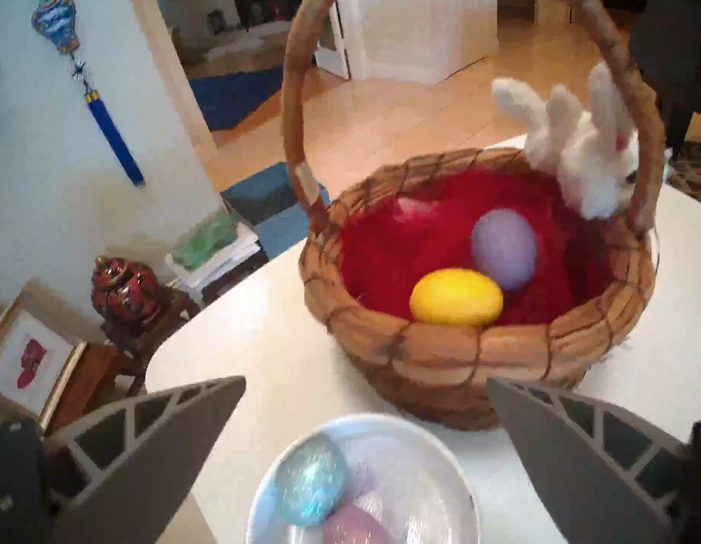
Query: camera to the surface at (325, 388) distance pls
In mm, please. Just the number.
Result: 320
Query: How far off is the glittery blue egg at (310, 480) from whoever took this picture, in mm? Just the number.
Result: 210
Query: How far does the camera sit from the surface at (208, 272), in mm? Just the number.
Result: 1245
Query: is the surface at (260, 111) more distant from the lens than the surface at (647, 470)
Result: yes
